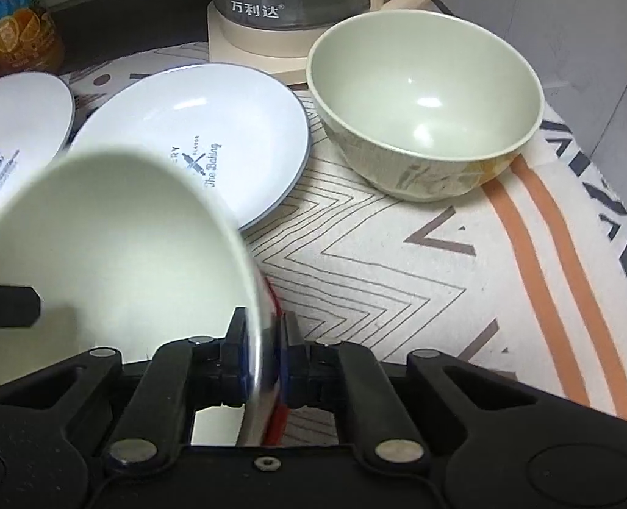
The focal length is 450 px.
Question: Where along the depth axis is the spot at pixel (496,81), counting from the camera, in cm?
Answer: Roughly 28.3cm

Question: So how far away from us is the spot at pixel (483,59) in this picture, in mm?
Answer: Roughly 287mm

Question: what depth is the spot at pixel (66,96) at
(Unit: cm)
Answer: Roughly 31.6cm

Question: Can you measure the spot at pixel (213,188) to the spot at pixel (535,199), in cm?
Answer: Roughly 22.5cm

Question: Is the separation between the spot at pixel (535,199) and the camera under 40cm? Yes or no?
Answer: Yes

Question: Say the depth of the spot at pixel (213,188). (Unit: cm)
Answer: Roughly 30.2cm

